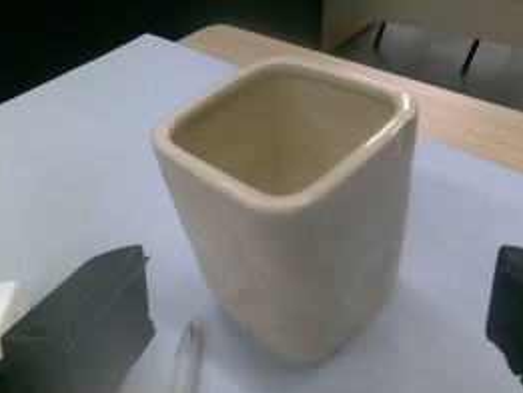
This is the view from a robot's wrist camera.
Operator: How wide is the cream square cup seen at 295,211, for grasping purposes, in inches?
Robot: Approx. 3.9 inches.
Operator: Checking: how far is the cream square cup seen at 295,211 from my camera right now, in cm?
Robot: Approx. 13.0 centimetres.
